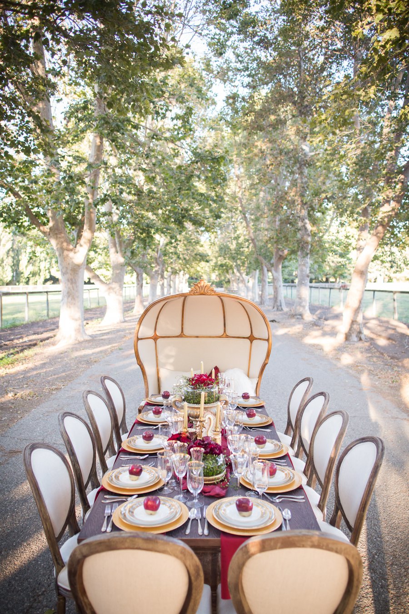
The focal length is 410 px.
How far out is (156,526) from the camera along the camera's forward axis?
243 centimetres

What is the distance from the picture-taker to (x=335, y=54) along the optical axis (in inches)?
522

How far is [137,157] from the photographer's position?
13.7 m

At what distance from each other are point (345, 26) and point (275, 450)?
37.6 feet

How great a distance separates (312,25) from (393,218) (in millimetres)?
6458

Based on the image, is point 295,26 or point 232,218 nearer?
point 295,26

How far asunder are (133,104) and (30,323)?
19593mm

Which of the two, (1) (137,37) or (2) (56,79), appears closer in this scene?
(1) (137,37)

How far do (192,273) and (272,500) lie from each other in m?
47.7

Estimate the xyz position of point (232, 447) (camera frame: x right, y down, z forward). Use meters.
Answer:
(0.22, 1.09, 3.18)

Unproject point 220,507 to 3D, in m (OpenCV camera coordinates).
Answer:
(0.10, 1.29, 2.64)

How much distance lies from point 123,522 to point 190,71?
59.1ft

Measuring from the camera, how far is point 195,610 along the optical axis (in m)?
1.88

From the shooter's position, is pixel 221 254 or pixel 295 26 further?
pixel 221 254

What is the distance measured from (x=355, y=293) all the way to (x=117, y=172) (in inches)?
397

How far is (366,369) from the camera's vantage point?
1074cm

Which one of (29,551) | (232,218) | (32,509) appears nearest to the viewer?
(29,551)

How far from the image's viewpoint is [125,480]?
9.97 ft

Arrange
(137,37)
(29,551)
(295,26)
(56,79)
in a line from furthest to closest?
1. (56,79)
2. (295,26)
3. (137,37)
4. (29,551)

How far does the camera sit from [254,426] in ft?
14.1

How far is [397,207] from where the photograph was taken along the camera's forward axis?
1133 cm

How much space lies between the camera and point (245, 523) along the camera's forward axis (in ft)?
8.05

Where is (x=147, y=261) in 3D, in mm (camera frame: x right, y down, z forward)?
(-3516, -2815, 25203)
